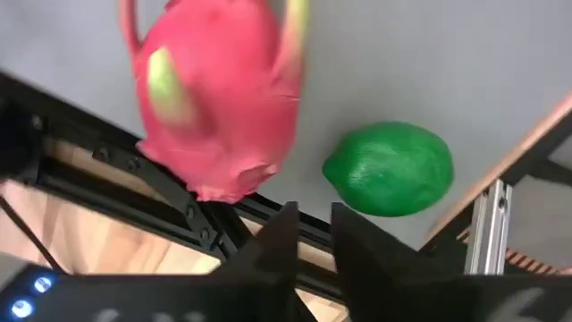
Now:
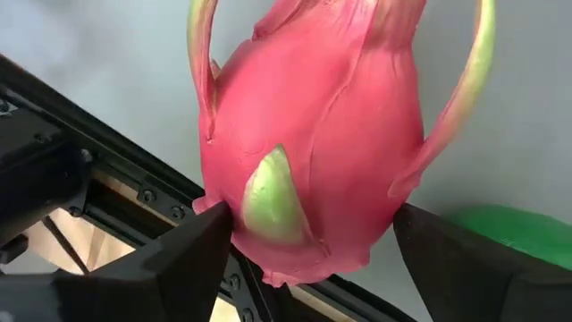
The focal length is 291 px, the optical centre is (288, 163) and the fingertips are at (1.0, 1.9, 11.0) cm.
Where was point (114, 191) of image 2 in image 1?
[66, 164]
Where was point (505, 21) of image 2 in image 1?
out of view
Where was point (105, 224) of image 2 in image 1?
[60, 191]
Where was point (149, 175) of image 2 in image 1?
[102, 136]
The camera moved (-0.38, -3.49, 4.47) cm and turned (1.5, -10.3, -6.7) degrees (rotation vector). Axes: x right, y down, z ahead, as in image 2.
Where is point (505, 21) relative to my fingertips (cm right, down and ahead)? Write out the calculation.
Same point in image 1: out of view, so can't triangulate
Depth ≈ 12.0 cm
Right of the camera ≈ 9.1 cm
Down from the camera ≈ -5.9 cm
Offset = (right, down, depth) - fingertips = (9.1, -5.9, 12.0) - (1.0, 1.9, 11.0) = (8.1, -7.8, 1.0) cm
Would closing now pinch that exact spot? no
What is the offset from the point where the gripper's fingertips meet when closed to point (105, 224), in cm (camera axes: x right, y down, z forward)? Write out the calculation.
Same point in image 1: (60, 191)
Lens distortion: small
Without the rotation = (60, 191) rotated by (-1.5, 10.3, 6.7) degrees = (133, 174)
Disparity in y = 174 - 224 = -50 px
Pixels from centre = 174 - 163 = 11 px
Depth = (focal length · move down - pixels from centre · move ahead) / disparity = (291 · (-3.49) - 11 · 4.47) / (-50) = (-1015.59 - 49.17) / (-50) = -1064.76 / (-50) = 21.3 cm
Right of the camera ≈ -13.6 cm
Down from the camera ≈ 4.5 cm
Offset = (right, down, depth) - fingertips = (-13.6, 4.5, 21.3) - (1.0, 1.9, 11.0) = (-14.6, 2.6, 10.3) cm
Would closing now pinch that exact spot? no
